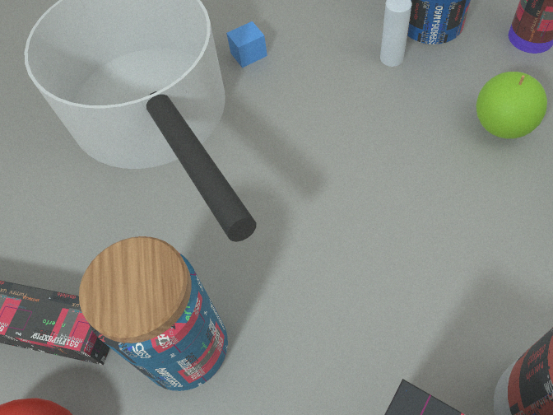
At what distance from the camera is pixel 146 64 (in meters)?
0.623

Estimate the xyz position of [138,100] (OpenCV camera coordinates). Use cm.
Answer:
(-11.6, -9.0, 47.5)

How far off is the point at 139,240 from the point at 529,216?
0.347 meters

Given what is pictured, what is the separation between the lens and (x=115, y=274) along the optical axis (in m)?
0.344

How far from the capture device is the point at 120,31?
0.608m

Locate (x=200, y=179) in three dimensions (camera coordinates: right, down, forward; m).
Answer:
(-0.055, -0.020, 0.406)

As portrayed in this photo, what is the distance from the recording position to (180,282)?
338 millimetres

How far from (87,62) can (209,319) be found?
359 millimetres

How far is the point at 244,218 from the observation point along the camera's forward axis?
37.5cm

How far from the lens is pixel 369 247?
491 millimetres

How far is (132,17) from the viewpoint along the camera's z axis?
1.961 feet

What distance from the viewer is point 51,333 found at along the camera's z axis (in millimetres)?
435

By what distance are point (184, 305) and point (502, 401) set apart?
9.51 inches

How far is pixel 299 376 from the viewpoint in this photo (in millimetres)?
441

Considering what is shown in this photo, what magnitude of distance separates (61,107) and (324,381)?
32.3 cm

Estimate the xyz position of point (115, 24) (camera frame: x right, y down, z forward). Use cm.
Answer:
(-17.1, -19.5, 59.9)

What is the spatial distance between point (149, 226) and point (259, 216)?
10.3 cm
